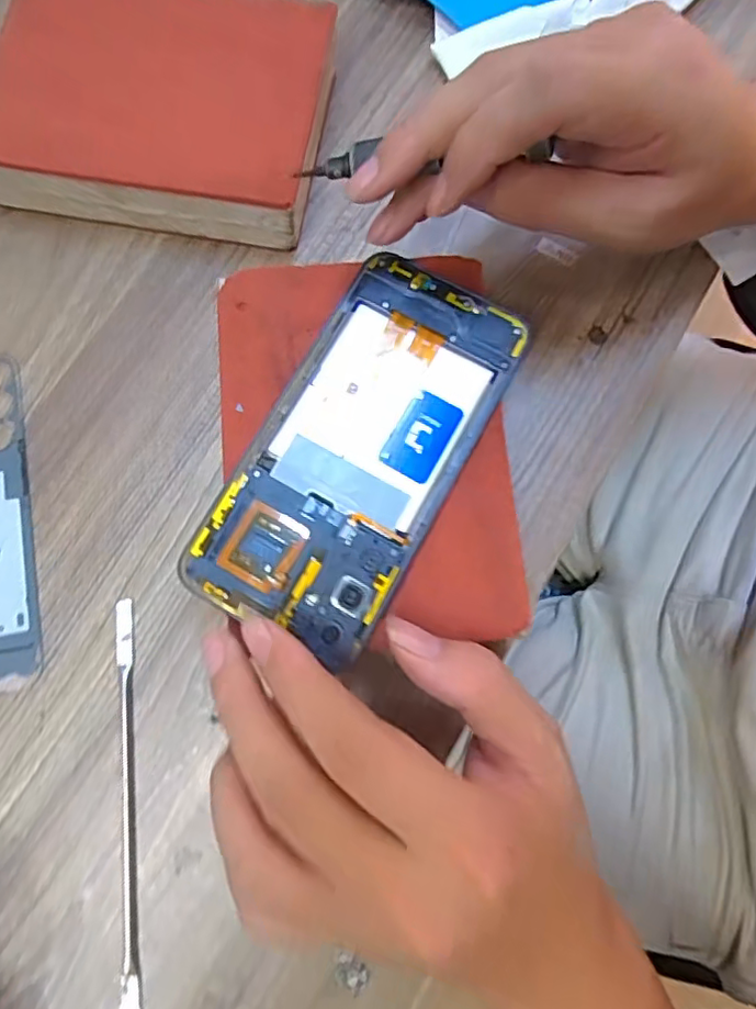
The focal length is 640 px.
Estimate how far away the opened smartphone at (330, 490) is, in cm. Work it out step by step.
Edge pixels: (452, 281), (317, 659)
Physical span parallel to the image plane ≈ 15.7 cm
Apparent span = sqrt((452 - 317)^2 + (659 - 281)^2) = 401 px
Depth = focal length * physical span / apparent span = 640 * 15.7 / 401 = 25.1 cm
